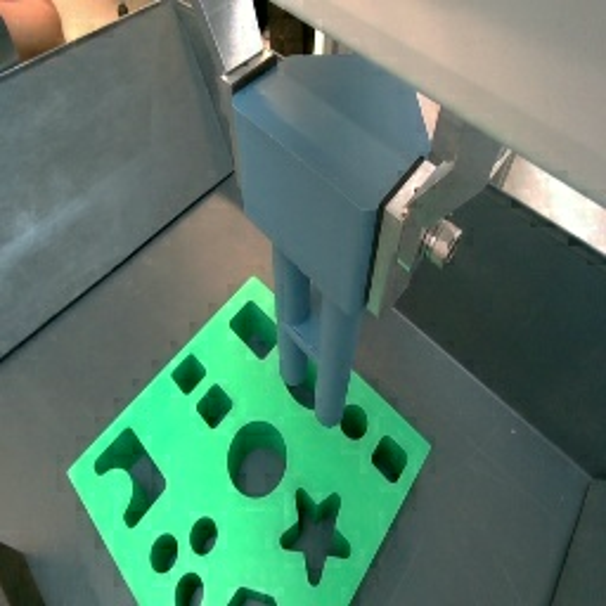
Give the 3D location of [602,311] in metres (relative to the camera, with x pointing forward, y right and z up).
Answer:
(0.297, 0.248, -0.005)

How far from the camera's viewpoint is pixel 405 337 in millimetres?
439

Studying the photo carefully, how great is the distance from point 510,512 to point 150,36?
615mm

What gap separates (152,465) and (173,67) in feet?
1.359

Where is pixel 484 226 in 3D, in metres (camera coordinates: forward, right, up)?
(0.333, 0.170, 0.052)

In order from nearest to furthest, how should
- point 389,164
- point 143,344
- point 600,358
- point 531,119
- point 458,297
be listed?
1. point 531,119
2. point 389,164
3. point 600,358
4. point 458,297
5. point 143,344

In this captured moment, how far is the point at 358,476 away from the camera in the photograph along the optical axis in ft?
1.037

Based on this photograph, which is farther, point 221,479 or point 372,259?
point 221,479

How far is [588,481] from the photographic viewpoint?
1.182 ft

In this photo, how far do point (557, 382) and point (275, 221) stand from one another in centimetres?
33.6

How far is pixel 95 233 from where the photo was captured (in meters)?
0.477

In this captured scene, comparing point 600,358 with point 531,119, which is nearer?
point 531,119

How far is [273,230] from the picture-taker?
0.497 ft

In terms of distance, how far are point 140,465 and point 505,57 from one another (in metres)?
0.386

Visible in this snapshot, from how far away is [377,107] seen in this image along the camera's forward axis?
5.08 inches

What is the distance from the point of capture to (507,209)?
313 mm

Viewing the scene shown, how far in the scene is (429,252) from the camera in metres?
0.121
